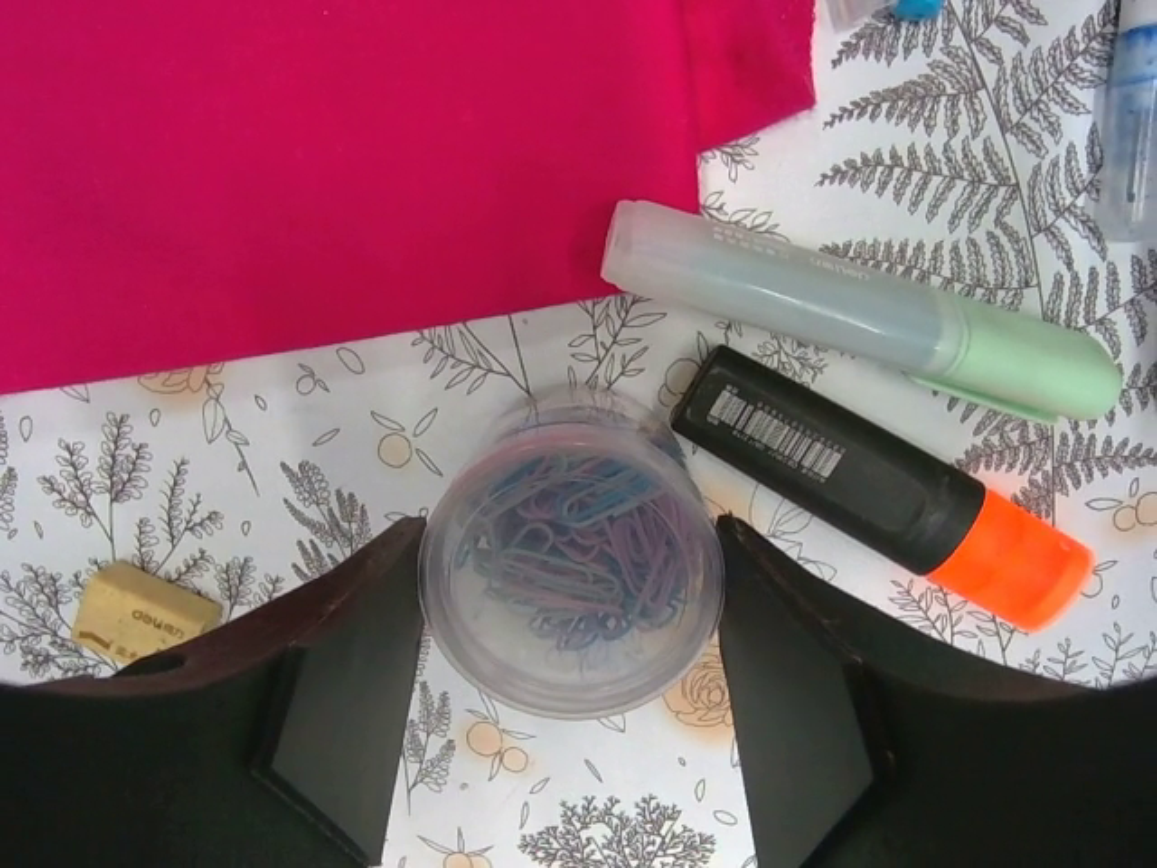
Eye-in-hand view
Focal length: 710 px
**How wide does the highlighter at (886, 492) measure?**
around 2.6 cm

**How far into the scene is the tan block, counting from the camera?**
around 18.8 cm

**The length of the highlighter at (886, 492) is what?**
around 10.5 cm

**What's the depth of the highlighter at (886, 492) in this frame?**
around 16.7 cm

